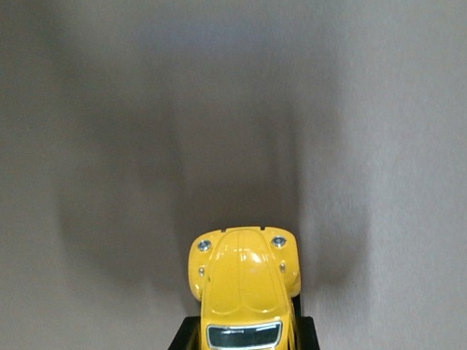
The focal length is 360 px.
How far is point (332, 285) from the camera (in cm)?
16.6
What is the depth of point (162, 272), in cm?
16.8
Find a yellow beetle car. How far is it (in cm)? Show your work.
Pixel: (243, 268)
Endpoints: (201, 326), (295, 325)
Size in the image = √((295 − 201)² + (326 − 325)²) = 94 px
True size ≈ 3.5 cm
Distance = focal length × true size / size in the image = 360 × 3.5 / 94 = 13.4 cm
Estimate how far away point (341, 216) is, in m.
0.160
